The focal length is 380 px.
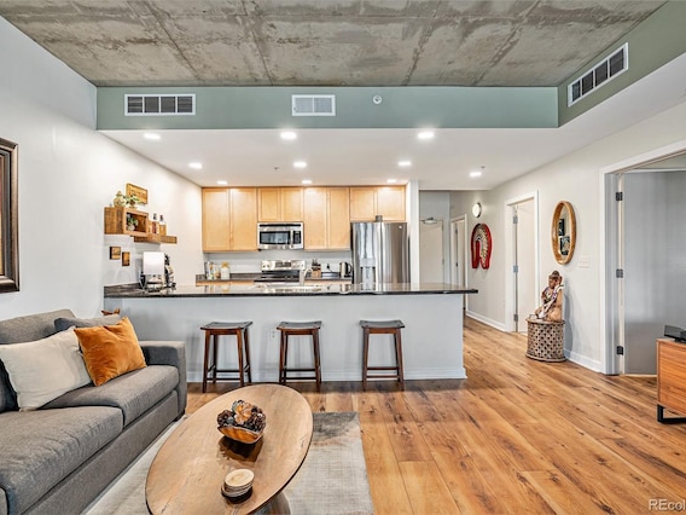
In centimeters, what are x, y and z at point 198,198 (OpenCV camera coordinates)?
(-235, -96, 619)

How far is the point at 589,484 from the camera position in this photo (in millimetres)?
2085

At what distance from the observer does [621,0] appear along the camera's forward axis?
2.43m

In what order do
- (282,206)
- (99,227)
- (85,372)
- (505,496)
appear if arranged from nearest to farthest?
(505,496), (85,372), (99,227), (282,206)

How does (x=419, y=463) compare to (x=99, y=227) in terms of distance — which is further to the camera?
(x=99, y=227)

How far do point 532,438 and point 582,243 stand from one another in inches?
105

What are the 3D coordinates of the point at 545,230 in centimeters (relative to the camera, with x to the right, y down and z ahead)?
(272, -37, 513)

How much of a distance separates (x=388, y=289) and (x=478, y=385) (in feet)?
4.15

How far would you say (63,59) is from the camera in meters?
3.07

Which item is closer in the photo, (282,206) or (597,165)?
(597,165)

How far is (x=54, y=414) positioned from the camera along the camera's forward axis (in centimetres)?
194

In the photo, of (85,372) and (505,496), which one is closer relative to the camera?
(505,496)

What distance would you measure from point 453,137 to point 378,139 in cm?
76

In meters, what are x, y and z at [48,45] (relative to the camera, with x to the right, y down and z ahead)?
(-2.22, -1.60, 2.86)

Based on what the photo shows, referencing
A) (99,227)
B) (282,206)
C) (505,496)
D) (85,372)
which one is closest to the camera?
(505,496)

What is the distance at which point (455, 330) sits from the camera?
3970mm

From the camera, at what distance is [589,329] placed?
4271 millimetres

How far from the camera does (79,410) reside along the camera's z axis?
1997mm

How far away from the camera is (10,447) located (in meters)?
1.58

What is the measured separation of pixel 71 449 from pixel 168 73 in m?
2.96

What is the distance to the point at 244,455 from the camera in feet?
5.15

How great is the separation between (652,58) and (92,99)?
448cm

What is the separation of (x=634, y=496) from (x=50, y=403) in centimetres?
317
